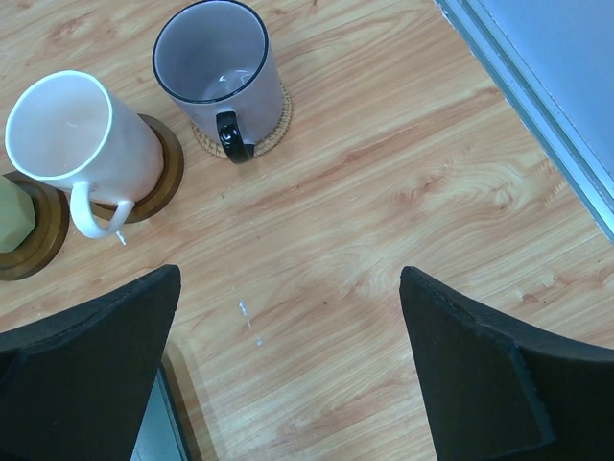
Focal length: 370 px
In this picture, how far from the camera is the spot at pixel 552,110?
348 millimetres

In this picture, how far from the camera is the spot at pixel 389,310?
304 millimetres

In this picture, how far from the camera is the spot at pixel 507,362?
73 millimetres

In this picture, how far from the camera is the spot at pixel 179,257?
340 millimetres

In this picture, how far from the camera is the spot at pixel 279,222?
334 millimetres

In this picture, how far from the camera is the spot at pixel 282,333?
312 millimetres

